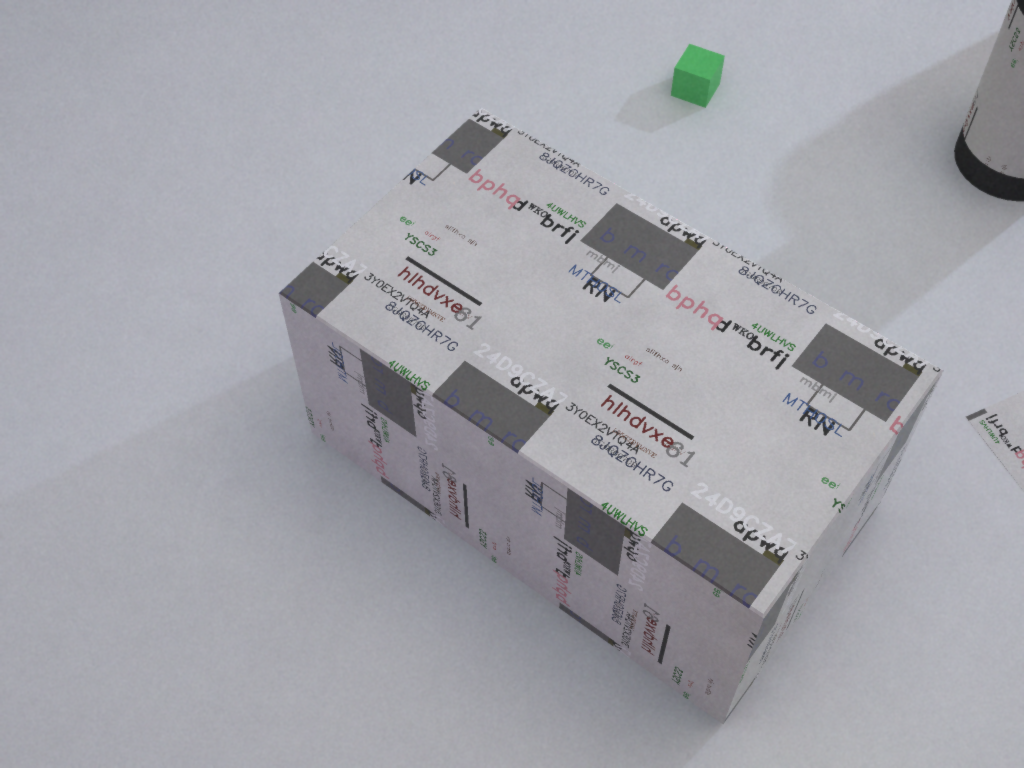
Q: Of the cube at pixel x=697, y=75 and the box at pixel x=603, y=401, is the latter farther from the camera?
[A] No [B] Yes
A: A
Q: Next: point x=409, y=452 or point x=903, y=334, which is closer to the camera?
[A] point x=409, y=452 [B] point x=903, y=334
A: A
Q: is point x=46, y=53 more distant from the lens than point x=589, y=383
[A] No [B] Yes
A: B
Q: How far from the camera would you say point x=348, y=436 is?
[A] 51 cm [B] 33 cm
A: A
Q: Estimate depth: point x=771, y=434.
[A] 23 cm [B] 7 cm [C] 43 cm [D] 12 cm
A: C
